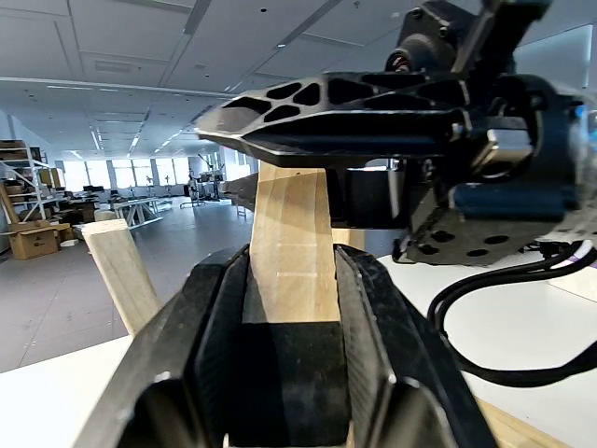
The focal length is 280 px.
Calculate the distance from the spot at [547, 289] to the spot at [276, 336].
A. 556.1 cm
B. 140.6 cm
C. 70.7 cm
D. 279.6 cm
C. 70.7 cm
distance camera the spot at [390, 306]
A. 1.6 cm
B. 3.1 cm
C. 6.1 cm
C. 6.1 cm
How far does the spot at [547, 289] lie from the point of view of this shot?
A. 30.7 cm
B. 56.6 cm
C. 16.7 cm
B. 56.6 cm
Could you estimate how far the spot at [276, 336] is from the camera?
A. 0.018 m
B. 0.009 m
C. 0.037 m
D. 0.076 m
D. 0.076 m
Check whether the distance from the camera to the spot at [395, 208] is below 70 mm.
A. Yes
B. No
B. No
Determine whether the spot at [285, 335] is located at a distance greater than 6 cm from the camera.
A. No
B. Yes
B. Yes
